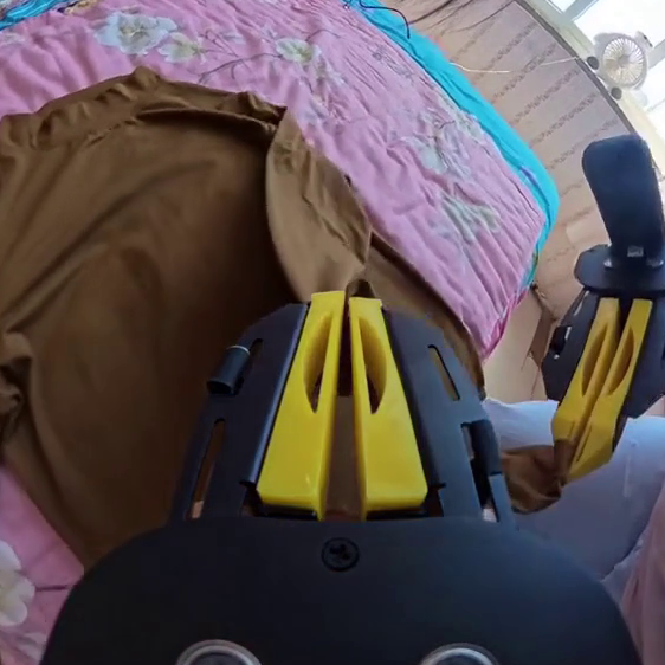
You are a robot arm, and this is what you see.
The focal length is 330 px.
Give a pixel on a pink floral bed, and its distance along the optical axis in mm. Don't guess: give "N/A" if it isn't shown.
(396,104), 539 millimeters
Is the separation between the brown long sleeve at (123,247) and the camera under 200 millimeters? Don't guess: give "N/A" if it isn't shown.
No.
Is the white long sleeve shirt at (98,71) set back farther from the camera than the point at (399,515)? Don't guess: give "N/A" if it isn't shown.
N/A
